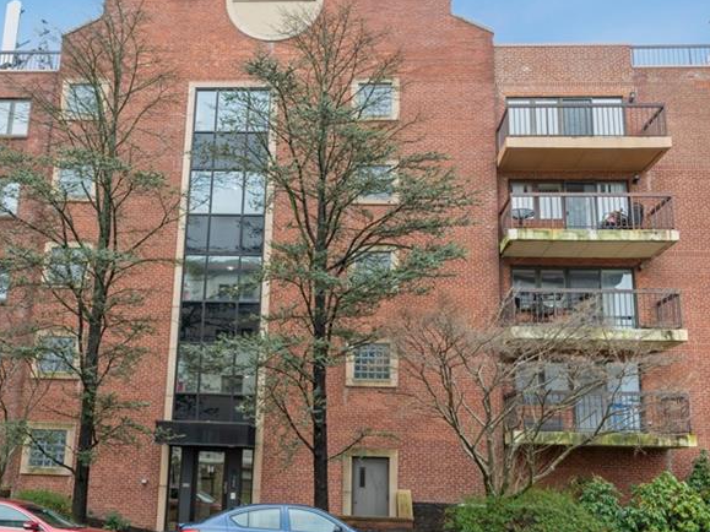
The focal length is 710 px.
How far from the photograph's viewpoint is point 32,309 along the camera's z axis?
751 inches

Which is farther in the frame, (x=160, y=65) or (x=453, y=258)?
(x=160, y=65)

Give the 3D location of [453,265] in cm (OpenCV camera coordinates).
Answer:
(267, 1, 1991)

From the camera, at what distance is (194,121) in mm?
21434

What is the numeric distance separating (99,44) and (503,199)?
37.9ft

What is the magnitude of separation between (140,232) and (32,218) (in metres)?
3.79

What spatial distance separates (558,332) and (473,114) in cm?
804

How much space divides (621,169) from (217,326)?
1217cm

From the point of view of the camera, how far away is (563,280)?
20325 millimetres

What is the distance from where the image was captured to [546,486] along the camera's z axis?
1827 cm

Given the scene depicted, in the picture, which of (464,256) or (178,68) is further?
(178,68)

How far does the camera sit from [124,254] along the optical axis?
15.5m

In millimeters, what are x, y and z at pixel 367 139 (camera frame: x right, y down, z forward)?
(247, -2797, 16104)

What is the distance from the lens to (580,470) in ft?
60.8

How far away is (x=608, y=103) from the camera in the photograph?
20.6 meters

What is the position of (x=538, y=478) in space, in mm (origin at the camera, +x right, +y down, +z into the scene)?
(4275, 4977, 16670)

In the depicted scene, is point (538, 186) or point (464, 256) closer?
point (464, 256)

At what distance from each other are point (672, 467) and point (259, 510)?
12131 mm

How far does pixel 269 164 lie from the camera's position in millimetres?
17428

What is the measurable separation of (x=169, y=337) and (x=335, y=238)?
5.45 metres

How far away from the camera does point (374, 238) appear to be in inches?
710
